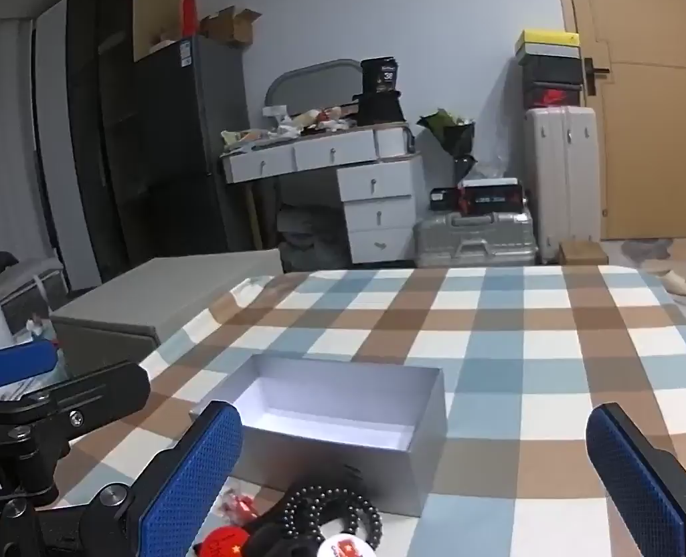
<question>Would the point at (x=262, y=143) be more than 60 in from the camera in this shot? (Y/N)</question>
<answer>Y</answer>
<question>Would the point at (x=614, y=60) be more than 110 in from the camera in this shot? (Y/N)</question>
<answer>N</answer>
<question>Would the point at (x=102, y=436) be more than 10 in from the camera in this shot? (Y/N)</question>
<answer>Y</answer>
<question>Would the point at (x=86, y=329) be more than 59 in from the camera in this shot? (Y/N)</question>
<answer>N</answer>
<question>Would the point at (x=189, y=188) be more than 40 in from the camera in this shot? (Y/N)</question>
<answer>Y</answer>
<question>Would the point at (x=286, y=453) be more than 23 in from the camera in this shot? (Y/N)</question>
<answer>N</answer>
